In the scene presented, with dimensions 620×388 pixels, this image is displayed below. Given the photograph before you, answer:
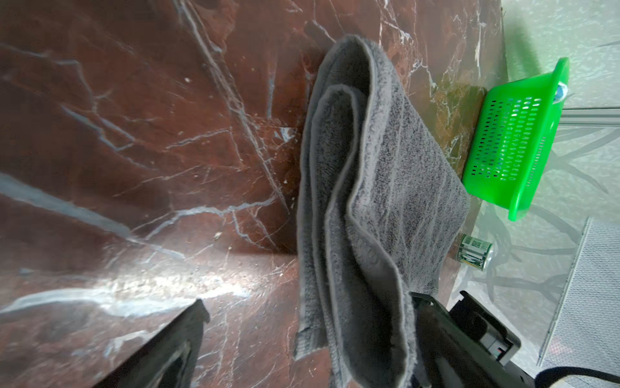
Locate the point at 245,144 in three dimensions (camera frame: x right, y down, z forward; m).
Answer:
(-0.040, -0.029, 0.138)

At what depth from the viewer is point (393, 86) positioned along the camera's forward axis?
0.16 meters

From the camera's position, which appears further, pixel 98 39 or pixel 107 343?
pixel 107 343

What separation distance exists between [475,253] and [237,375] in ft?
2.01

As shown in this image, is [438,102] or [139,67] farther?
[438,102]

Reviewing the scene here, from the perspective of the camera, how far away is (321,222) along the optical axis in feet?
0.47

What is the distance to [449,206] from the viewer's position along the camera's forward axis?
1.126 ft

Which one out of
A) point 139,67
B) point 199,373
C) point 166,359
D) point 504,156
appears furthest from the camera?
point 504,156

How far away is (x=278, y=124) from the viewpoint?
0.15 metres

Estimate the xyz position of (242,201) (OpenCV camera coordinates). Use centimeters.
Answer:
(-4.4, 0.6, 14.6)

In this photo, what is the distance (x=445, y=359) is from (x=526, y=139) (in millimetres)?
450

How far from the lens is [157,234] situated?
11.8 centimetres

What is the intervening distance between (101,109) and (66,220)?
0.05 meters

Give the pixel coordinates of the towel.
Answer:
[385, 188]

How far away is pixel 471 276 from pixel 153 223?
0.87 m

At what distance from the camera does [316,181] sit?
14.7cm

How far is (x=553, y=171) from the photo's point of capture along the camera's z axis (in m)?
0.62

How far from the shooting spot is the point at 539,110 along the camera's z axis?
347 millimetres
